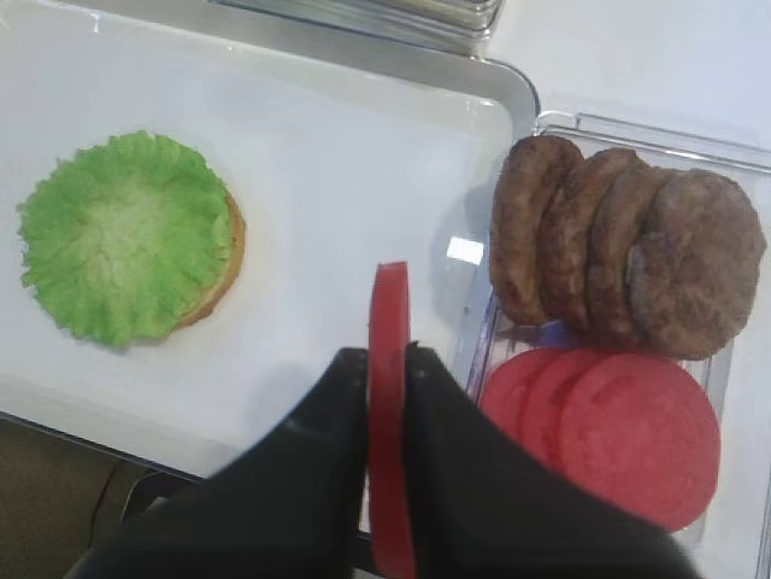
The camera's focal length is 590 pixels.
In a mirror-image copy of the picture, is the red disc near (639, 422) farther left than the lettuce? Yes
One person says the red disc is left of the lettuce in the camera view; another says right. Which word did the correct person use: left or right? Right
